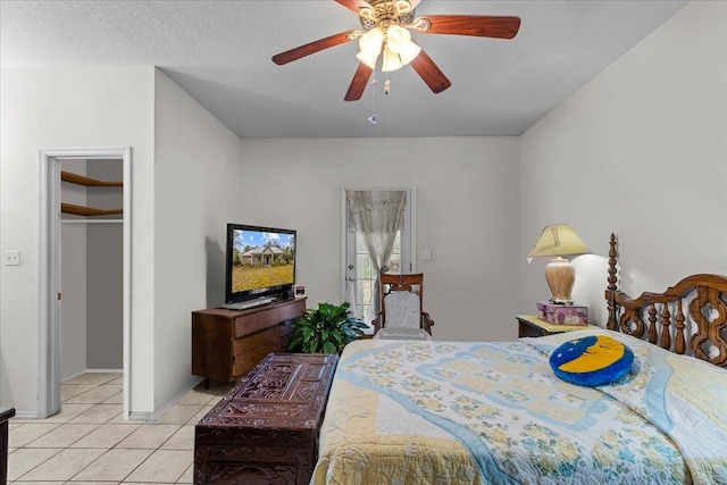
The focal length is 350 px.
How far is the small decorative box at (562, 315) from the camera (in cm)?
267.0
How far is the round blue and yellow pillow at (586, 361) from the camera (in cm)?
164.3
